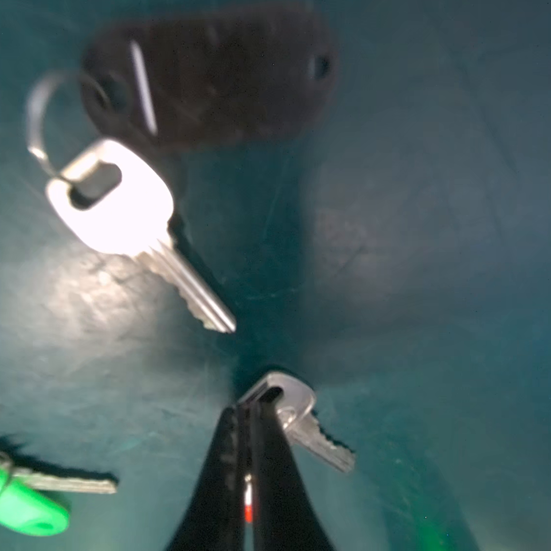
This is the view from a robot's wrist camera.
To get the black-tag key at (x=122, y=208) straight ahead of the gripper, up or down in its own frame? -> up
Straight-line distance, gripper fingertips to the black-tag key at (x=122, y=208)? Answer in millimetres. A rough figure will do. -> 68
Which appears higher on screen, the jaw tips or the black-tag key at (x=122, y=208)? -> the black-tag key at (x=122, y=208)
